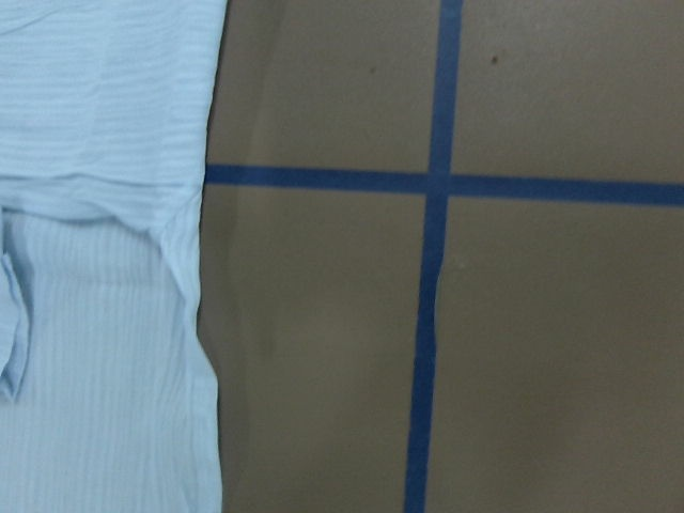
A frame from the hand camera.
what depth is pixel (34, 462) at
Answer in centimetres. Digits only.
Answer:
25.6
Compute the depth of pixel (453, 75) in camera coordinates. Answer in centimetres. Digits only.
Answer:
22.5
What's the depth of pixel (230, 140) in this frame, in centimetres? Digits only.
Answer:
24.1
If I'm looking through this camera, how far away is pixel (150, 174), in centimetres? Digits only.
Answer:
23.2
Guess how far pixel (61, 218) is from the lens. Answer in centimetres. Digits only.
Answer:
24.8
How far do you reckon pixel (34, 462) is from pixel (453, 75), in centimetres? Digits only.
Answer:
28.5
